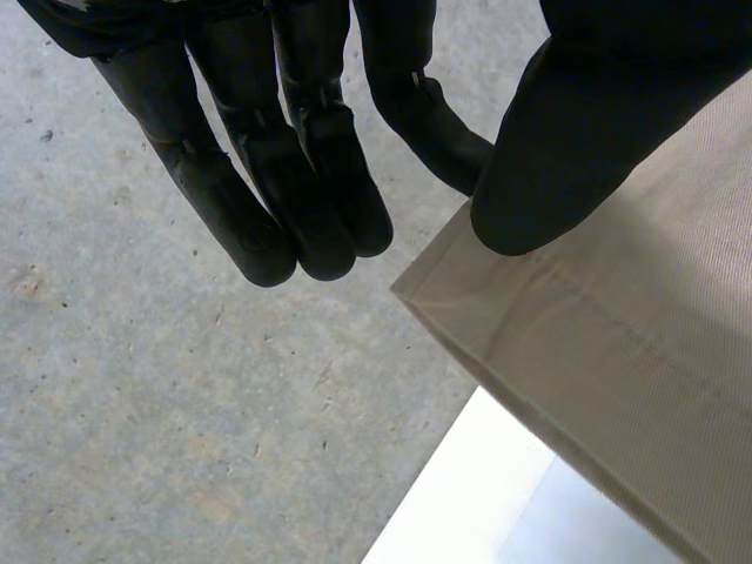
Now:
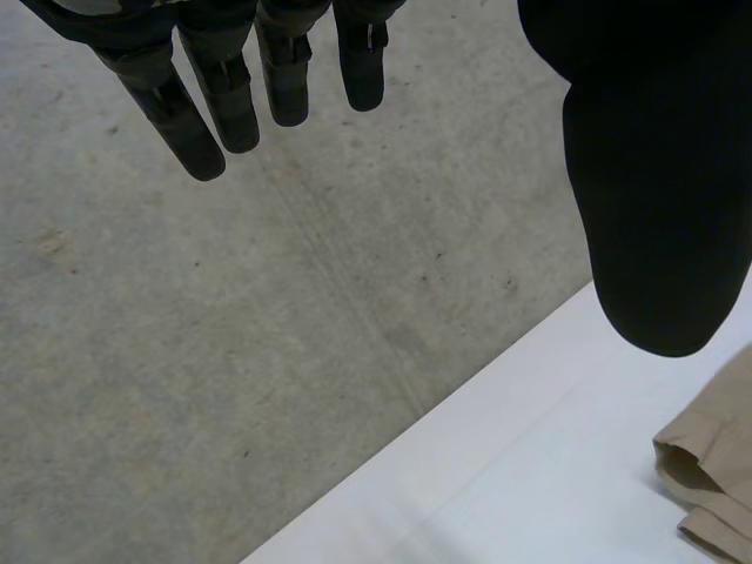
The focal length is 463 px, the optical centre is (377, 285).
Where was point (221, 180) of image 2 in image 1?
hidden
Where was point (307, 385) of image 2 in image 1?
[366, 347]
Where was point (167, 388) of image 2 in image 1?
[212, 399]
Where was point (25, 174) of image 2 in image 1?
out of view
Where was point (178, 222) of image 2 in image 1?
[157, 213]
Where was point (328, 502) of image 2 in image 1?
[435, 468]
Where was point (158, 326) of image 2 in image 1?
[176, 334]
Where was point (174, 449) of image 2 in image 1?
[244, 463]
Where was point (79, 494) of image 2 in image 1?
[158, 543]
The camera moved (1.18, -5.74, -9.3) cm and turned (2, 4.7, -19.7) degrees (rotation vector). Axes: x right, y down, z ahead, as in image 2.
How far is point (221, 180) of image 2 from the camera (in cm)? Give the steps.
In image 1: hidden, so can't triangulate
Depth by eye: about 54.2 cm
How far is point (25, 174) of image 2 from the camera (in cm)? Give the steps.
In image 1: out of view, so can't triangulate
Depth by eye: about 47.6 cm
